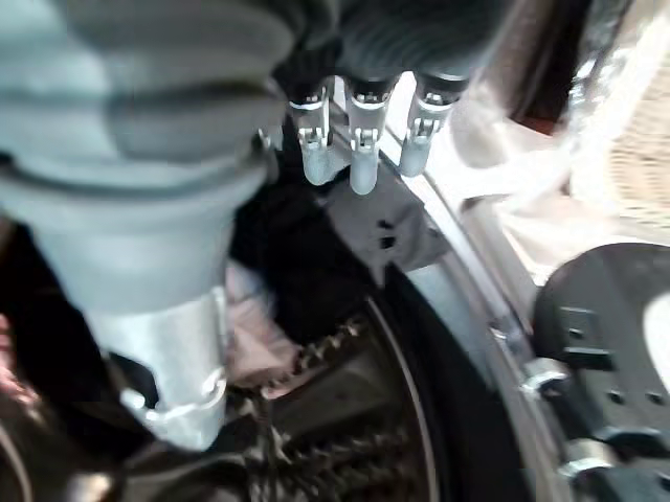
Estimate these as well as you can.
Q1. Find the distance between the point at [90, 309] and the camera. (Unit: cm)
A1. Roughly 7.5 cm.

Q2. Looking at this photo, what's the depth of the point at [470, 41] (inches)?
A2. 2.7 in or so.

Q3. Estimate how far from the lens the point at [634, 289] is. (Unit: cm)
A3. Close to 19.8 cm.

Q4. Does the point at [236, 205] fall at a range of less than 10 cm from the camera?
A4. Yes

